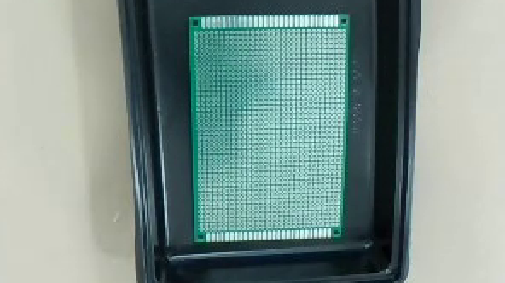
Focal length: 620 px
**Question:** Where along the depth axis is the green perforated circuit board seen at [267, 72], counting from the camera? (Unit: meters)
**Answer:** The depth is 0.301 meters.

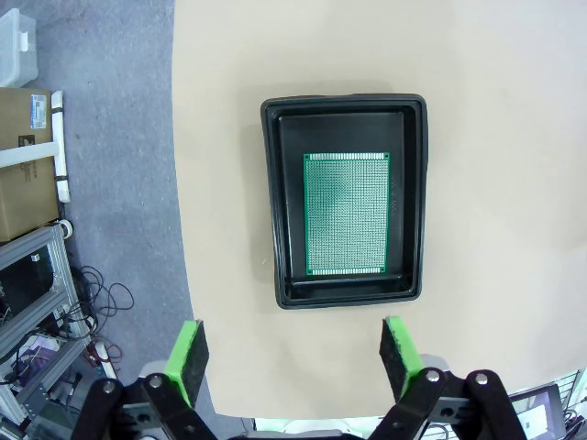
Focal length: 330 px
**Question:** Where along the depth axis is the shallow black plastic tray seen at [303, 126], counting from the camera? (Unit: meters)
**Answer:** The depth is 0.287 meters.

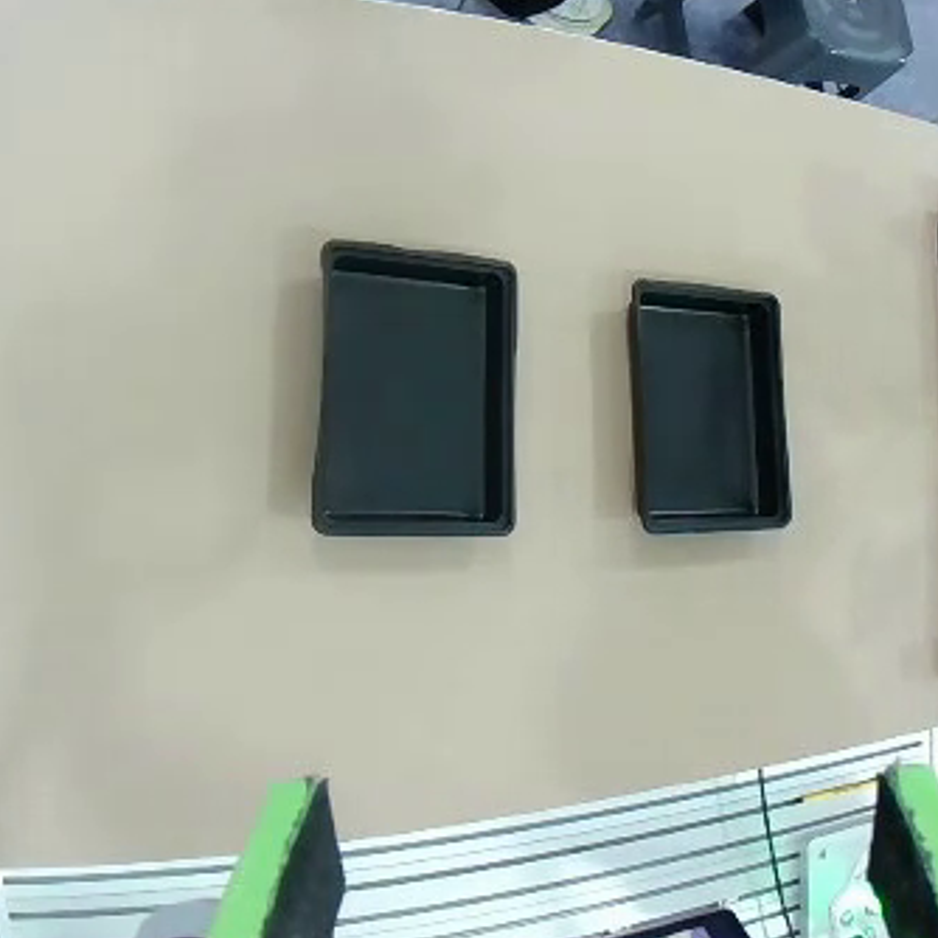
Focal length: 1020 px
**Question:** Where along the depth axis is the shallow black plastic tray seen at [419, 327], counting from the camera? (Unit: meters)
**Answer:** The depth is 0.685 meters.

